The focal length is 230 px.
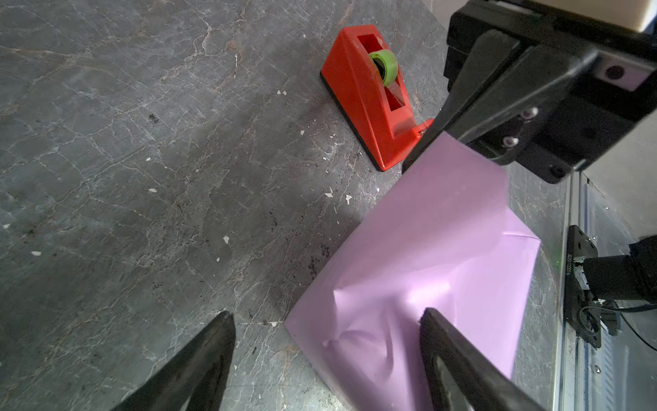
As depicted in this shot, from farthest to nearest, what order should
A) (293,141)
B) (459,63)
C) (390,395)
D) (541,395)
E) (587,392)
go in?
1. (587,392)
2. (541,395)
3. (293,141)
4. (459,63)
5. (390,395)

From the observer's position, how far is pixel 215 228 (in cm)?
19.8

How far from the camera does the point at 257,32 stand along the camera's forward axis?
0.291 meters

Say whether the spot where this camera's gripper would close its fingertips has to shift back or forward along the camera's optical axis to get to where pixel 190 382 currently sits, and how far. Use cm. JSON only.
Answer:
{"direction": "back", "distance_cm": 2.9}

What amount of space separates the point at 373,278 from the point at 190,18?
1.056ft

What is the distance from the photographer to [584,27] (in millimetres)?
105

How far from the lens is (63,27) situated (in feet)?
0.656

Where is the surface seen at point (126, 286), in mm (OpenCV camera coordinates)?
(-143, 61, 163)

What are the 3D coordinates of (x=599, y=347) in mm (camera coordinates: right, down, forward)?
(418, 220, 353)

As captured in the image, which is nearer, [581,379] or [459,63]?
[459,63]

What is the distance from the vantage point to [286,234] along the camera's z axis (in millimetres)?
222

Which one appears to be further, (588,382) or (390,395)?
(588,382)

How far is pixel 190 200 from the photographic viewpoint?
7.76 inches

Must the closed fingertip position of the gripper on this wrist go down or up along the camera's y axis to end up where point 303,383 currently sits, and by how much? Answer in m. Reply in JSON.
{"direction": "down", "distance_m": 0.093}

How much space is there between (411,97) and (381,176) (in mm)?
171

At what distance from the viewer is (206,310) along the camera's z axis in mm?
177

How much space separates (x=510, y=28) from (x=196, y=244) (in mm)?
242

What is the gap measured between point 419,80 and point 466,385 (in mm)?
439

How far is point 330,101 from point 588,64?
23.9 cm

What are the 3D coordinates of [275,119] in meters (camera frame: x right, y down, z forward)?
(-0.058, -0.080, 0.259)

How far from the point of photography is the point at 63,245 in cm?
15.6

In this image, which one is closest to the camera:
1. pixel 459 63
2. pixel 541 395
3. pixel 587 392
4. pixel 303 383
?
pixel 459 63

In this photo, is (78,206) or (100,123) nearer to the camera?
(78,206)

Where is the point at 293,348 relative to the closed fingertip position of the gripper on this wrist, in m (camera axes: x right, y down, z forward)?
(-0.028, 0.069, 0.098)

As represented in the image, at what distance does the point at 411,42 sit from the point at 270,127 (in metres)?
0.358

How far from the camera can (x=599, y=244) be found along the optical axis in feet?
1.596

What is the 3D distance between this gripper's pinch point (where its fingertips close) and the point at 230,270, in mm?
128
